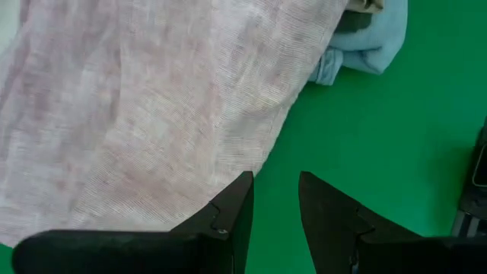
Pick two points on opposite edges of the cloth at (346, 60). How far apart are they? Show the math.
True span: about 9.0 cm
Edges: (313, 82), (406, 23)
Span in the image = sqrt((406 - 313)^2 + (82 - 23)^2) = 110 px
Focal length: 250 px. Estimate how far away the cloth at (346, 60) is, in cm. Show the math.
Depth = focal length * true span / span in the image = 250 * 9.0 / 110 = 20.5 cm
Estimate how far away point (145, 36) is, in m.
0.187
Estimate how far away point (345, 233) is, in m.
0.061
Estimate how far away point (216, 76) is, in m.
0.156
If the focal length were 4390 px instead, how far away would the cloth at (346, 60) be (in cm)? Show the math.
Depth = focal length * true span / span in the image = 4390 * 9.0 / 110 = 359.2 cm
